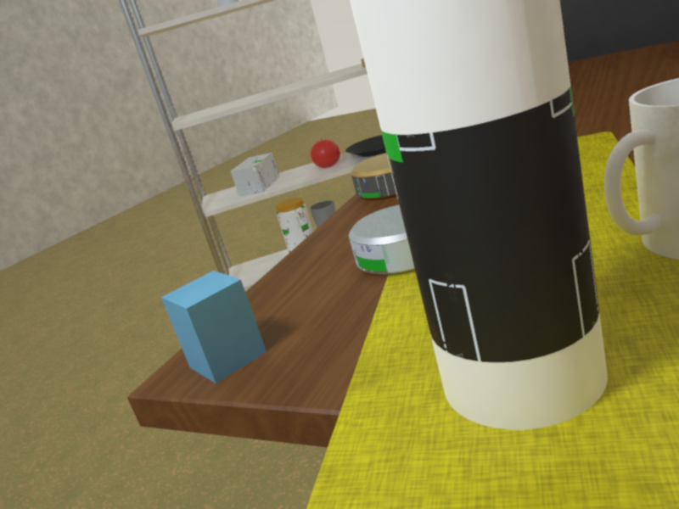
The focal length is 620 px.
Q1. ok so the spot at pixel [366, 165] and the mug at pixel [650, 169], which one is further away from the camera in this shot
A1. The spot at pixel [366, 165].

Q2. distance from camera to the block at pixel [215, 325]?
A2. 427 millimetres.

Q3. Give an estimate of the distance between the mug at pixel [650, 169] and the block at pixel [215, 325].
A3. 310 millimetres.

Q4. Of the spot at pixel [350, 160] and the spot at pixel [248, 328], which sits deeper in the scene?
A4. The spot at pixel [350, 160].

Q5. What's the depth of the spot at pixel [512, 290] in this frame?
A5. 280 millimetres.

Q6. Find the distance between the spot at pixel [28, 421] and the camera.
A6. 1811 millimetres.

